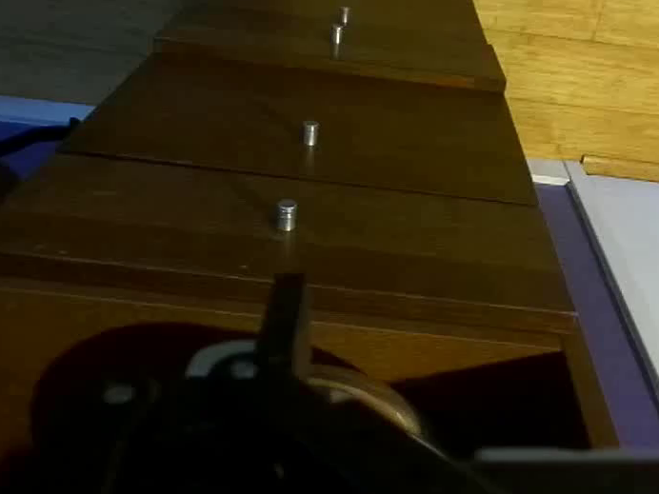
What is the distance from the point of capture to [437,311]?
398mm

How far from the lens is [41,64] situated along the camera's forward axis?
4.874 feet

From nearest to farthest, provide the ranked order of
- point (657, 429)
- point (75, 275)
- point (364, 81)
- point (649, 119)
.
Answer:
point (75, 275)
point (364, 81)
point (657, 429)
point (649, 119)

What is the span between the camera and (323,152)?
538mm

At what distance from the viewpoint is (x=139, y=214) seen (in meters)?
0.444

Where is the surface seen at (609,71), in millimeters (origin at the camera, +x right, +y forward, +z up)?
(549, 1332, 344)

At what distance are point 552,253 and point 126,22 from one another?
1207 millimetres

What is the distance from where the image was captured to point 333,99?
2.059 feet

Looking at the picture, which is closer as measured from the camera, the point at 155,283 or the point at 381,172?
the point at 155,283

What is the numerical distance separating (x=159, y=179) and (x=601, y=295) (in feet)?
2.758

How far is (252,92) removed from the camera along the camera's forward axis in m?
0.625

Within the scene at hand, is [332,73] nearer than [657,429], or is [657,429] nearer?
[332,73]

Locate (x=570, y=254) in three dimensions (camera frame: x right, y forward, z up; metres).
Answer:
(0.418, 1.189, -0.013)

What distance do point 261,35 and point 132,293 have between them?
1.366 ft

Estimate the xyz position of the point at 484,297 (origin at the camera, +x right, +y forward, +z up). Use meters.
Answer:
(0.090, 0.401, -0.029)

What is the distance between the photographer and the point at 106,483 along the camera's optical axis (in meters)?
0.092

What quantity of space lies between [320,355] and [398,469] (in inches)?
12.75

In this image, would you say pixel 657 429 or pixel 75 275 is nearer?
pixel 75 275

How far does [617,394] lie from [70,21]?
48.36 inches

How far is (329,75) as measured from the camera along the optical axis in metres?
0.677

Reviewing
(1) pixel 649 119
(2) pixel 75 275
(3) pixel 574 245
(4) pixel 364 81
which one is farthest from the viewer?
(1) pixel 649 119

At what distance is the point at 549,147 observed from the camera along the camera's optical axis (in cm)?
143.4

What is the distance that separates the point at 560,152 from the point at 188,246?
1.182 meters
